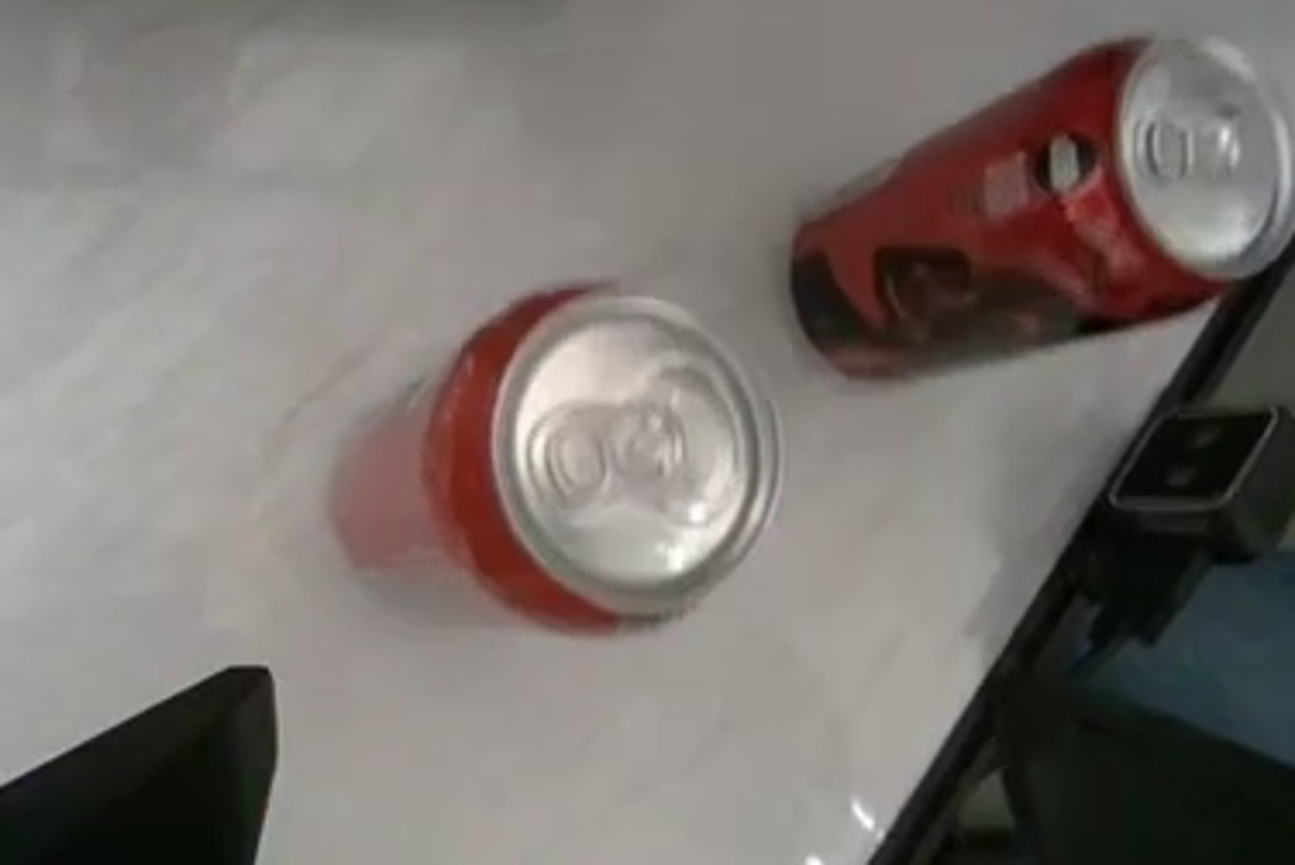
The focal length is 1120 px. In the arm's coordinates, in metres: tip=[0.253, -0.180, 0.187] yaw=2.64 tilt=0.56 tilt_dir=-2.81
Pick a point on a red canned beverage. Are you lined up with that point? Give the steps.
Red canned beverage: at (1103, 198)
Where the gripper would land: (282, 632)
Offset right in the picture ≈ 0.147 m
Offset up in the picture ≈ 0.092 m
Picture right, in the arm's axes = (cos(yaw), sin(yaw)) = (cos(2.64), sin(2.64)) = (-0.877, 0.481)
Picture up, in the arm's axes = (-sin(yaw), cos(yaw)) = (-0.481, -0.877)
Move = offset right * picture right + offset up * picture up = 0.147 * (-0.877, 0.481) + 0.092 * (-0.481, -0.877) = (-0.173, -0.010) m
New position = tip + move = (0.253, -0.180) + (-0.173, -0.010) = (0.080, -0.190) m
Distance to move = sqrt((-0.173)^2 + (-0.010)^2) = 0.173 m
Lined up (within 0.02 m)? 0.173 >= 0.02, so no
